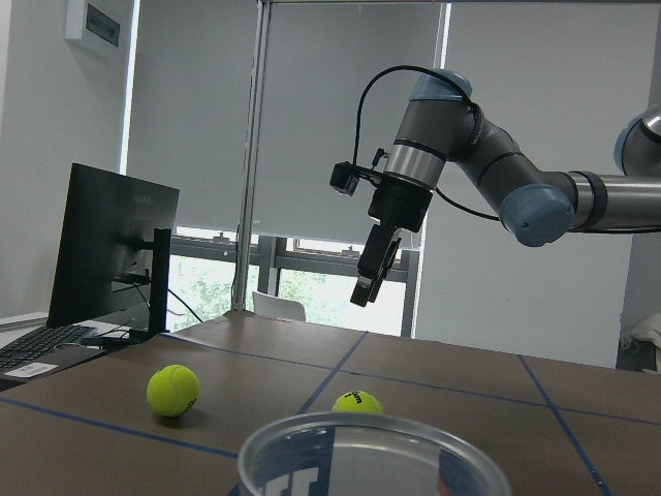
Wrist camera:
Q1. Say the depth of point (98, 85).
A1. 97.9 inches

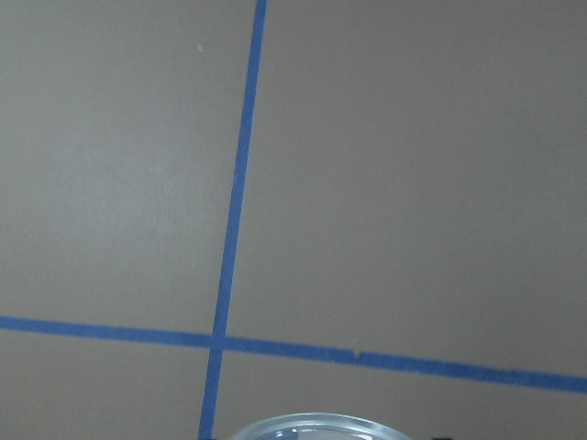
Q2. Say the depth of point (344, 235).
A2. 12.0 inches

